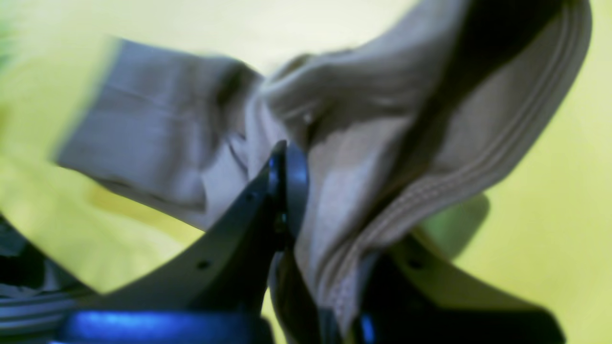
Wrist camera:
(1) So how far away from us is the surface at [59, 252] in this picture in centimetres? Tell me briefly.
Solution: Close to 28.8 centimeters.
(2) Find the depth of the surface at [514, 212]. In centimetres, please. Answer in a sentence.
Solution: The camera is 22.4 centimeters from the surface at [514, 212].
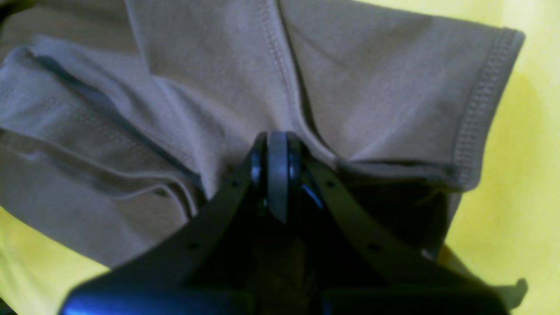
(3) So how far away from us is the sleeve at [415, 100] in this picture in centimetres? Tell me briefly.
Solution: Close to 10.5 centimeters.
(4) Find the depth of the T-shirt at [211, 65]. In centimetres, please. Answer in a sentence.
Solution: The camera is 12.5 centimeters from the T-shirt at [211, 65].
